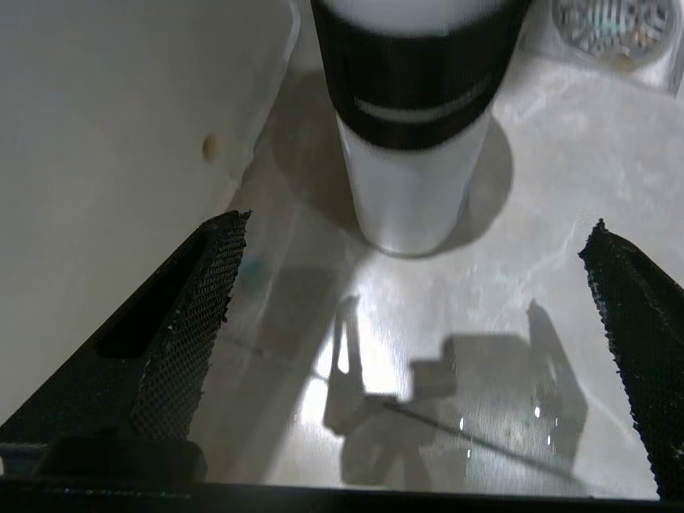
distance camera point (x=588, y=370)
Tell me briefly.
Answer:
The camera is 23.2 cm from point (x=588, y=370).
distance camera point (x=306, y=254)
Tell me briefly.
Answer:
The camera is 26.8 cm from point (x=306, y=254).
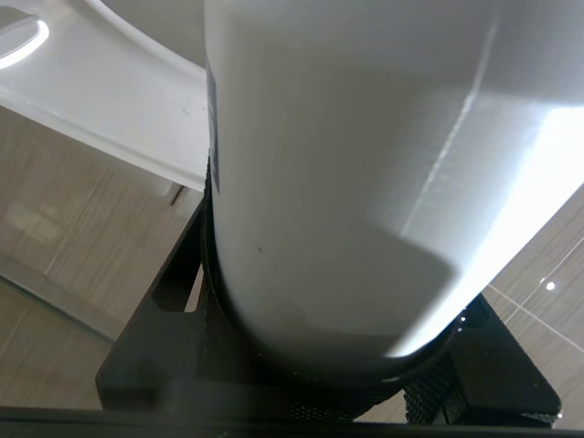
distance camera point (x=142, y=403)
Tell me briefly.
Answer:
The camera is 6.6 cm from point (x=142, y=403).
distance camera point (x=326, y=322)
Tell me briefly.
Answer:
The camera is 6.4 cm from point (x=326, y=322).
